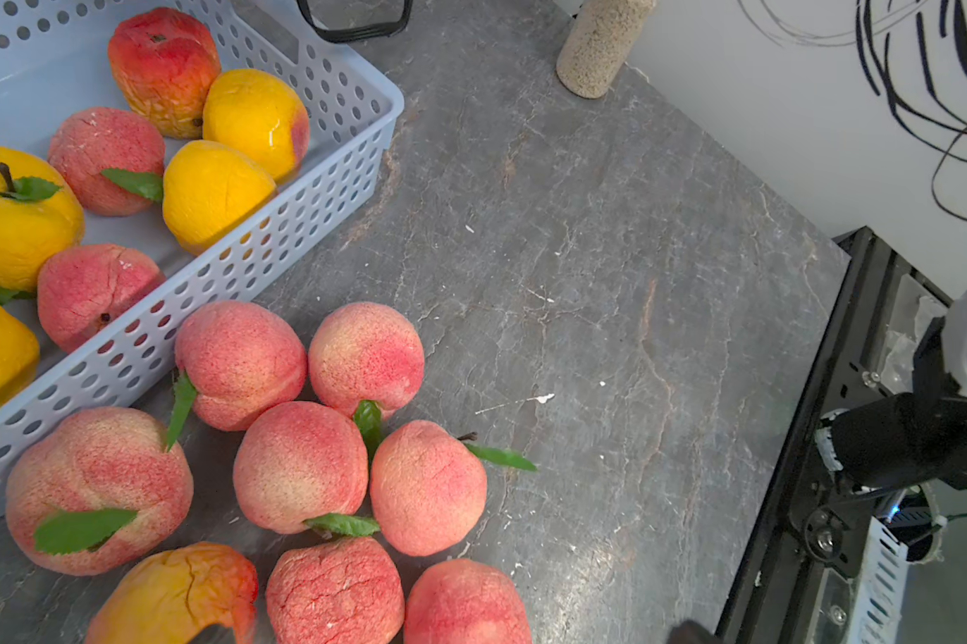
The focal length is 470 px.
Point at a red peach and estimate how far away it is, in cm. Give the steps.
Position in the image: (469, 639)
Opposite edges: (404, 639), (531, 639)
Span in the image = 531 − 404 = 127 px
Real span ≈ 6.5 cm
Distance = focal length × real span / span in the image = 470 × 6.5 / 127 = 24.1 cm
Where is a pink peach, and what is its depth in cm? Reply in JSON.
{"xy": [94, 277], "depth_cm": 25.0}
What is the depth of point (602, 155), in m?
0.489
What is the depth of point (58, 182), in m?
0.268
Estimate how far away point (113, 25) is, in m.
0.371
